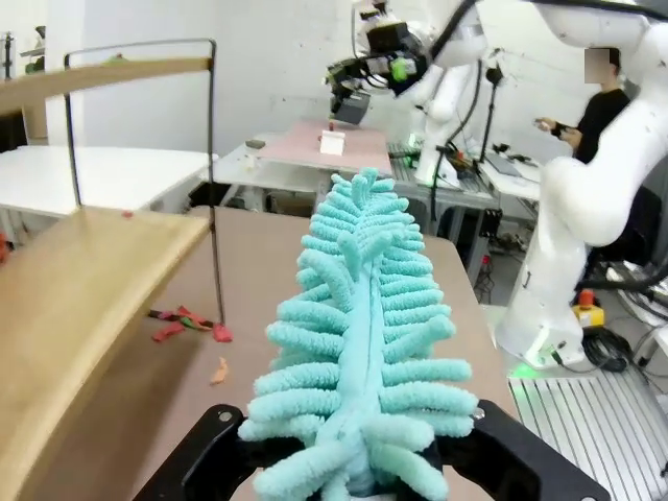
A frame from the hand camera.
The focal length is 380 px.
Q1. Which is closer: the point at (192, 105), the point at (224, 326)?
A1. The point at (224, 326)

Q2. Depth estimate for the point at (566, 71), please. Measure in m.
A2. 2.614 meters

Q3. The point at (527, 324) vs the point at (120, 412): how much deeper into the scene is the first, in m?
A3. 0.323 meters

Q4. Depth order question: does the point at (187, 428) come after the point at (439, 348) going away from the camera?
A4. No

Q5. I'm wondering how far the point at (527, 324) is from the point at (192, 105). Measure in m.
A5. 2.566 meters

